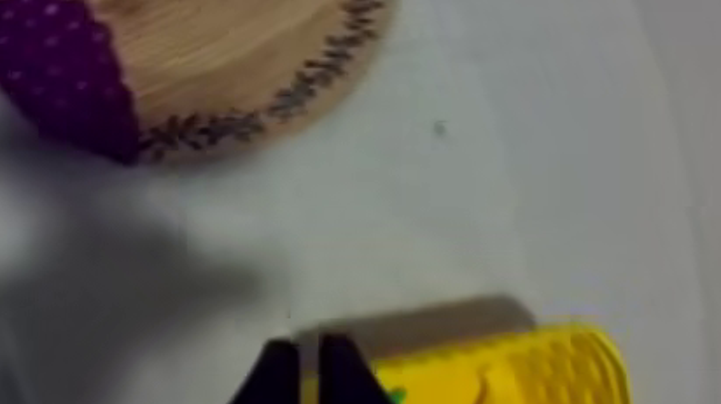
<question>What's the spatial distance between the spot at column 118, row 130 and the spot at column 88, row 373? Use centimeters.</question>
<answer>13.5 centimeters.</answer>
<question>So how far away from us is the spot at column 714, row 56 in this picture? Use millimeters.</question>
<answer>494 millimeters.</answer>
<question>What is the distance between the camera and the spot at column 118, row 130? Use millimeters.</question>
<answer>328 millimeters.</answer>
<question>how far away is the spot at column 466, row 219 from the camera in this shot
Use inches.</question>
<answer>17.7 inches.</answer>
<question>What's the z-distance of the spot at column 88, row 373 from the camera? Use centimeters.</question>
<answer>34.5 centimeters.</answer>
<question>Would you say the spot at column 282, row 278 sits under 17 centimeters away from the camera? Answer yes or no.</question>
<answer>No.</answer>
